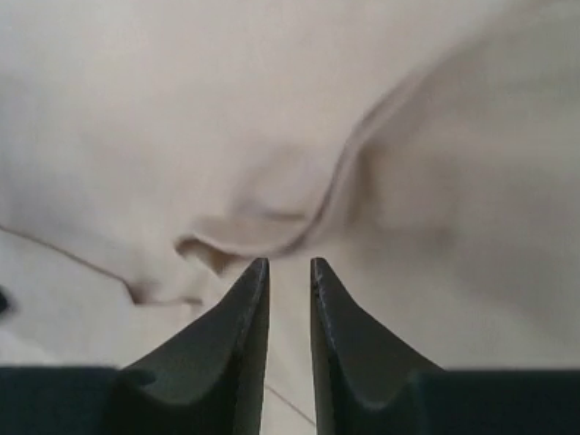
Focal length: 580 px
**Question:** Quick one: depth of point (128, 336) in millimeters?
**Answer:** 281

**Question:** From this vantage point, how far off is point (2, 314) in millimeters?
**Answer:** 221

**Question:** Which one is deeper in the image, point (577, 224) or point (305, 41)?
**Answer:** point (305, 41)

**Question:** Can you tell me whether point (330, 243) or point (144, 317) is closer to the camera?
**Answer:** point (330, 243)

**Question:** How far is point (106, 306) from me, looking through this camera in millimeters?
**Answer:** 285

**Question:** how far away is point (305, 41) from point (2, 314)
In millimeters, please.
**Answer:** 153

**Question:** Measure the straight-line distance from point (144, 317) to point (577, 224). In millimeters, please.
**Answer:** 191

